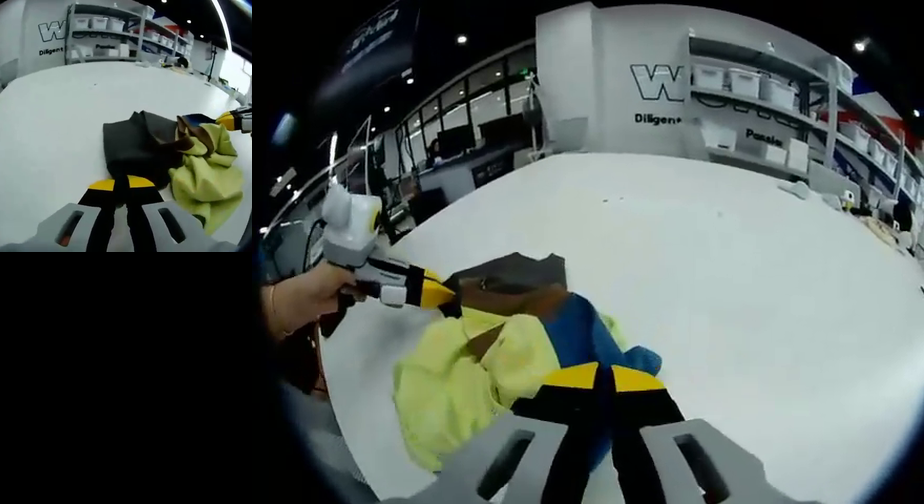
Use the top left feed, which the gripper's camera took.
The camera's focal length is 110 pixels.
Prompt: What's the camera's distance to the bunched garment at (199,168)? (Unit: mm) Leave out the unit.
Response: 103

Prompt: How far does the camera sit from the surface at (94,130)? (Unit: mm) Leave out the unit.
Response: 183

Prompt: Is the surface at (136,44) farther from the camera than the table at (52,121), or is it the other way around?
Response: surface at (136,44)

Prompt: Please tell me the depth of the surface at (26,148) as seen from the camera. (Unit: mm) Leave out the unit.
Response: 125

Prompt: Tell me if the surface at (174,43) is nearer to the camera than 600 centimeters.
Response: Yes.

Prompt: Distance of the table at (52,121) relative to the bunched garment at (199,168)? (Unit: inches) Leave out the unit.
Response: 10.0

